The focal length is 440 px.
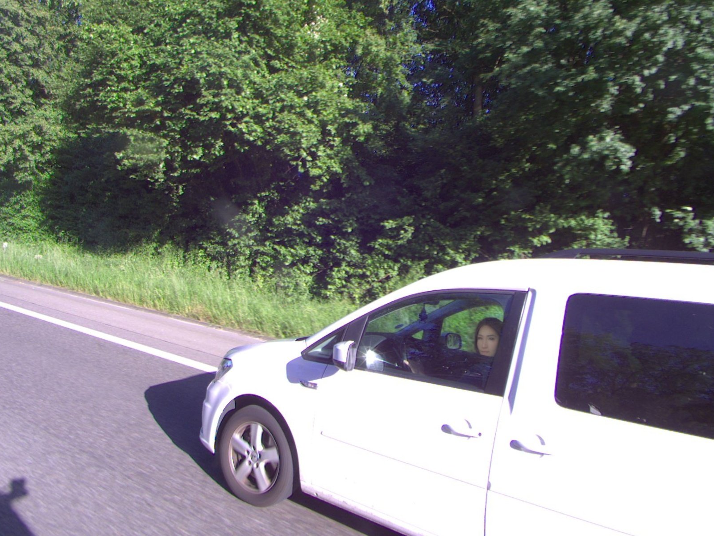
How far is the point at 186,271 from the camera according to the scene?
1482cm

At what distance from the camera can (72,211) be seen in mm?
20738

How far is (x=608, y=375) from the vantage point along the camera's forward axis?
226 centimetres

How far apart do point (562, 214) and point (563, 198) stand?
447 millimetres

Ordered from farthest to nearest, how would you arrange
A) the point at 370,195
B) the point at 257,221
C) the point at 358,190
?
the point at 257,221 > the point at 370,195 > the point at 358,190

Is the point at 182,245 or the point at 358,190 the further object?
the point at 182,245

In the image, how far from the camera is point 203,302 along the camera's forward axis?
37.4ft

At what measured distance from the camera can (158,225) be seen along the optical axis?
1821cm

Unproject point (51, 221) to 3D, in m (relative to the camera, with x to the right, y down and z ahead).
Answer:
(-15.44, -2.24, 21.53)

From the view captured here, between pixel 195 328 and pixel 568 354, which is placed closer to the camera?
pixel 568 354

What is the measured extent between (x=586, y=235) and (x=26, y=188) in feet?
88.2

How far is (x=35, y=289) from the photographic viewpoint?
1366 cm

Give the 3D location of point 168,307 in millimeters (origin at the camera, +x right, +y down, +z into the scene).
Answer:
(-5041, 1027, 11470)

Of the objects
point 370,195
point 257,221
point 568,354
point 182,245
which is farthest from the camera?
point 182,245

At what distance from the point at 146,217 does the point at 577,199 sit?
15.9 meters

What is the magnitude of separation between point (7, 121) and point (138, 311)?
58.1 ft

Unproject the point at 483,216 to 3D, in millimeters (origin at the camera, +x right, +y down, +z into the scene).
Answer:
(3171, -1242, 11369)

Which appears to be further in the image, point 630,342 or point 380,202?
point 380,202

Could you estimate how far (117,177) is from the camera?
19054 mm

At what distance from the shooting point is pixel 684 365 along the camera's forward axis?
1.92 metres

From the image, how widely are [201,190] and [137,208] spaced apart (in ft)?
13.8

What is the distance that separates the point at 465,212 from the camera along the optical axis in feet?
37.9

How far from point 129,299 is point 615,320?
12726 millimetres
